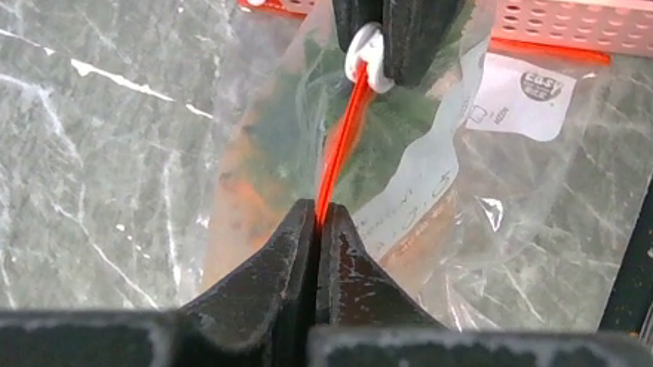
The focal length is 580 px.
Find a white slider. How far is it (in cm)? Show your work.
Position in the image: (367, 46)
Edges: (358, 32), (372, 89)
Size in pixels = √((372 - 358)² + (89 - 32)²) = 59 px
True size ≈ 1.4 cm
Distance = focal length × true size / size in pixels = 580 × 1.4 / 59 = 13.8 cm
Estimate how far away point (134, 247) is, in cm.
41.7
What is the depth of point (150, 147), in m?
0.434
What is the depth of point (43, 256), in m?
0.429
